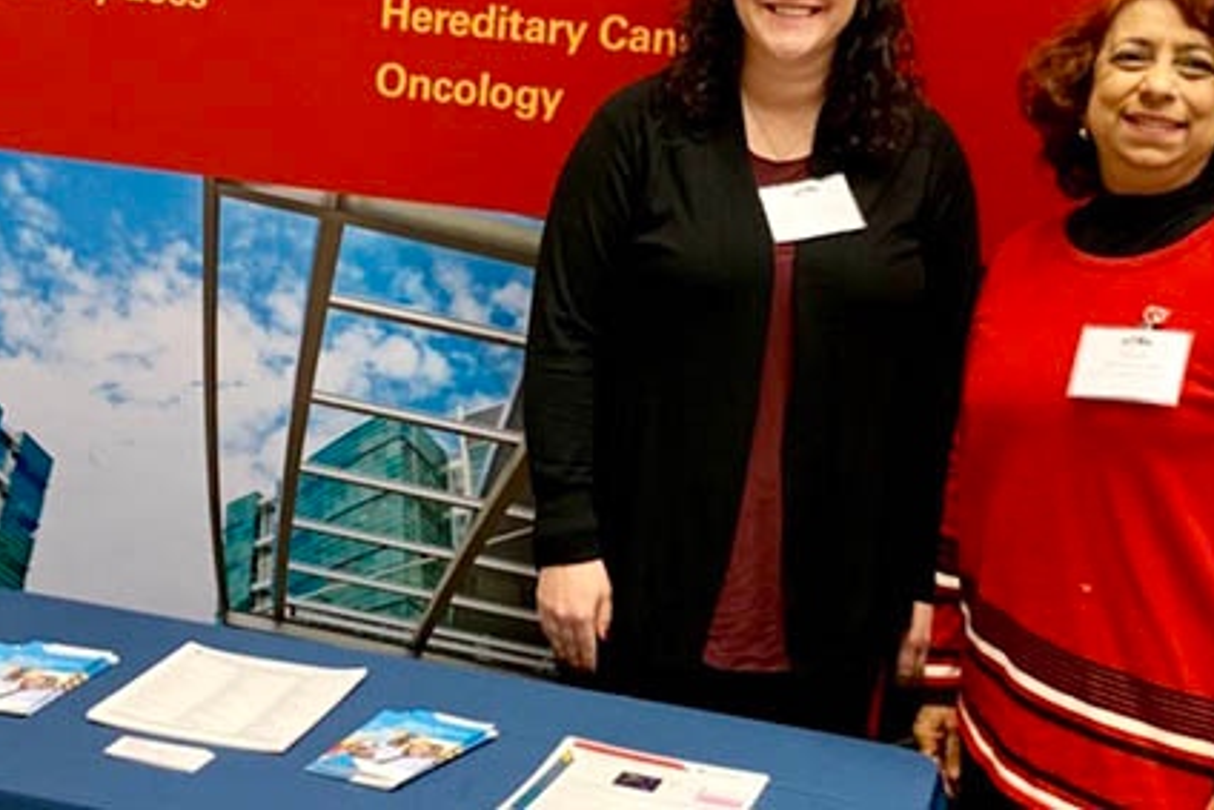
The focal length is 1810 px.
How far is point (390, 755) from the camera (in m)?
1.84
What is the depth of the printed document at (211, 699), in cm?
194.7
